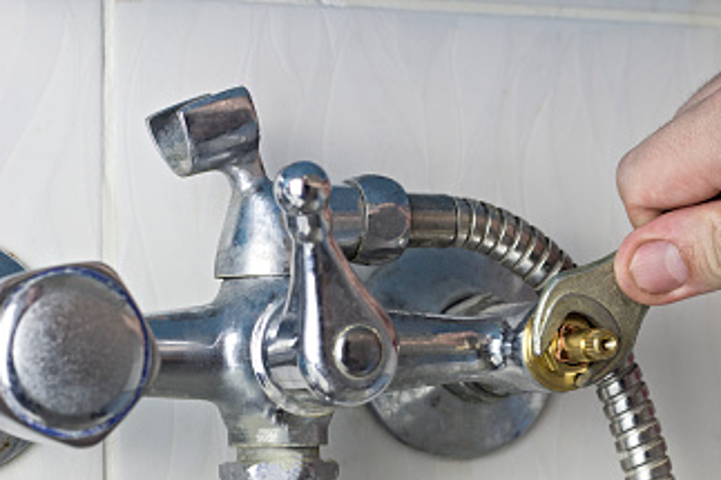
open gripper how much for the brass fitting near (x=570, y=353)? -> roughly 1.8 cm
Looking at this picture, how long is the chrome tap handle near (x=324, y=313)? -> roughly 6.7 cm
